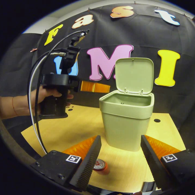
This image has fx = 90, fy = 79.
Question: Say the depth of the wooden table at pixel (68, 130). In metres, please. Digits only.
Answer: 0.568

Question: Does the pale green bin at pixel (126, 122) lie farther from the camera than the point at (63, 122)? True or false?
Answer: False

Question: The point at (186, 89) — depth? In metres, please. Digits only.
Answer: 0.381

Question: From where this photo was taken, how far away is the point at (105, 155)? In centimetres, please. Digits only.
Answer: 33.0

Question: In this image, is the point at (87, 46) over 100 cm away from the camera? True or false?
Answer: False

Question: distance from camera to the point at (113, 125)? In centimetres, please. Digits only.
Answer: 31.5

